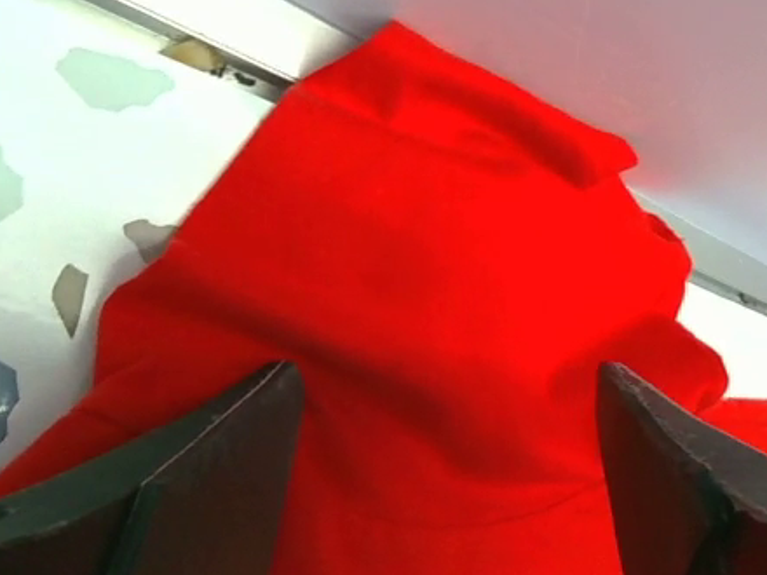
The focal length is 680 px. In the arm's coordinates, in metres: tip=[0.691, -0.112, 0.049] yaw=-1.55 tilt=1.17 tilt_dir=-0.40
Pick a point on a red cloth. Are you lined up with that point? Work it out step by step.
Red cloth: at (420, 236)
Spot straight below the gripper: (377, 374)
Error right in the picture ≈ 0.014 m
Error up in the picture ≈ 0.036 m
Picture right, in the arm's axes = (cos(yaw), sin(yaw)) = (cos(-1.55), sin(-1.55)) = (0.021, -1.000)
Picture up, in the arm's axes = (-sin(yaw), cos(yaw)) = (1.000, 0.021)
Move = error right · picture right + error up · picture up = 0.014 · (0.021, -1.000) + 0.036 · (1.000, 0.021) = (0.036, -0.013) m
New position = tip + move = (0.691, -0.112) + (0.036, -0.013) = (0.727, -0.125) m
Length of the move = √(0.036² + (-0.013)²) = 0.038 m
Lined up (within 0.02 m)? 0.038 ≥ 0.02, so no
